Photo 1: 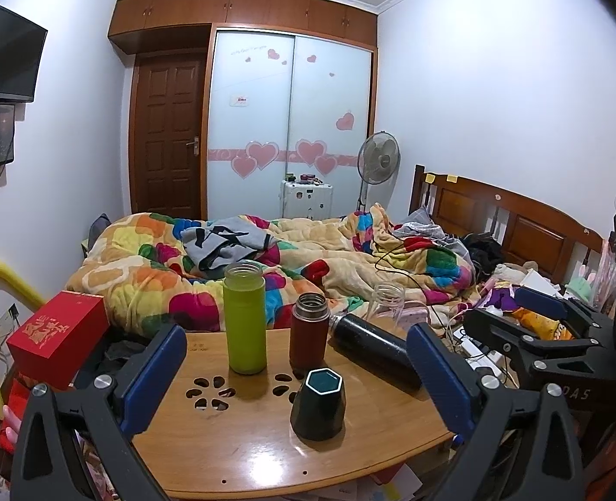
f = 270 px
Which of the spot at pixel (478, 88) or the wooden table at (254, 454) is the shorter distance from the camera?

The closer one is the wooden table at (254, 454).

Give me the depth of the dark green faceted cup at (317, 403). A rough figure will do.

Roughly 273 mm from the viewpoint.

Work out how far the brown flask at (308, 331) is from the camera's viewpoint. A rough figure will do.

It's 390 mm away.

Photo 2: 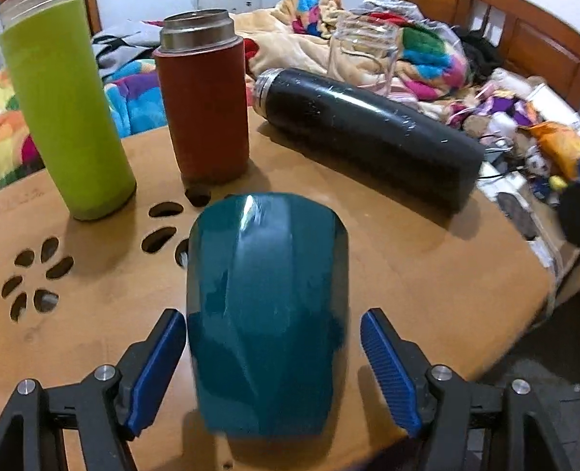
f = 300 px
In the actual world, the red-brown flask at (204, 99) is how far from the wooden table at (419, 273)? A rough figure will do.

Estimated: 180 mm.

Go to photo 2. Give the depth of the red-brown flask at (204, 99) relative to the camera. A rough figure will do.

Close to 168 mm.

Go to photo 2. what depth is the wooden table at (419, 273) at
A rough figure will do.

185 mm from the camera.

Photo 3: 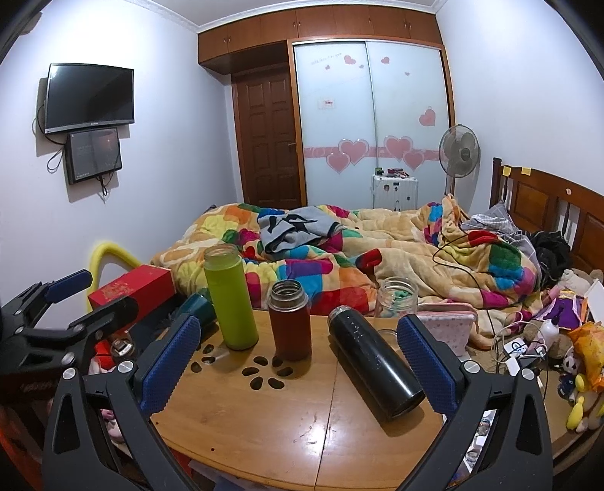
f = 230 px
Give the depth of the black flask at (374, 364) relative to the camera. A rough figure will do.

Maybe 268 mm.

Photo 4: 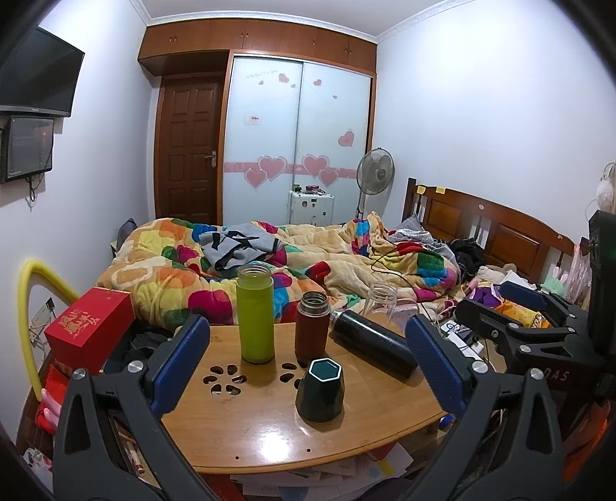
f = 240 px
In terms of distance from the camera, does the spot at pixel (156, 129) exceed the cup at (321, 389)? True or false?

true

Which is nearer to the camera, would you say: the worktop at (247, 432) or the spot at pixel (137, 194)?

I'd say the worktop at (247, 432).

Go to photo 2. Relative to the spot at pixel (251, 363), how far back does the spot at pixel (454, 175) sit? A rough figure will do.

101 mm more distance.

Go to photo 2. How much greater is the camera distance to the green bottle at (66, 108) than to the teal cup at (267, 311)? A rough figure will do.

It's 39 mm farther away.

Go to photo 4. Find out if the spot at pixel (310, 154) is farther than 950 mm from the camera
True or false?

true

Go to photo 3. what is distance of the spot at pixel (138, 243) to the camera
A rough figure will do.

I'd say 1387 mm.

